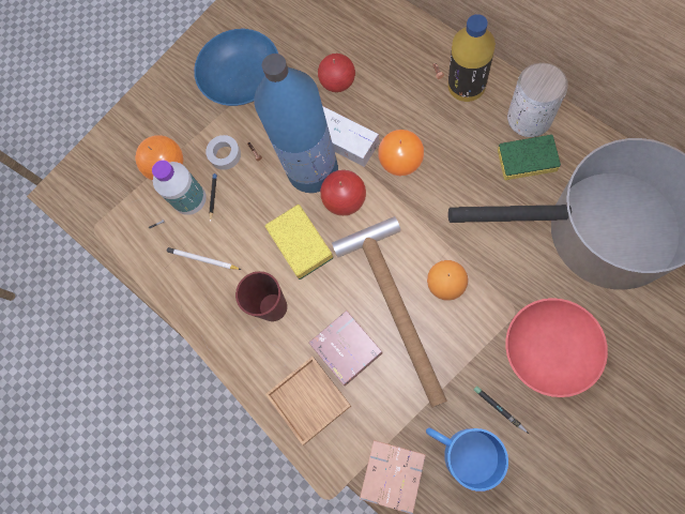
Operator: What depth does the camera see the sponge at 299,241 at?
A: 52 cm
B: 27 cm
C: 98 cm
Robot: C
Operator: Which is more close to camera, the tray at 307,401 or the bowl at 232,65?
A: the bowl
B: the tray
Robot: B
Operator: For this image, determine the depth of the point at 460,19.
A: 30 cm
B: 247 cm
C: 123 cm
D: 61 cm
Robot: C
Operator: Can you tell how far the point at 639,131 is from the camera?
A: 419 cm
B: 59 cm
C: 113 cm
D: 217 cm
Robot: C
Operator: What's the distance to the bottle at 178,186 from the camera position?
A: 174 cm
B: 96 cm
C: 53 cm
Robot: B
Operator: If I drew a straight line from the point at 658,84 to the point at 639,131, how long would it be?
A: 6 cm
B: 14 cm
C: 9 cm
D: 23 cm
Robot: B
Operator: I want to know how far the point at 606,313 is from the camera.
A: 93 cm
B: 11 cm
C: 23 cm
D: 46 cm
Robot: A
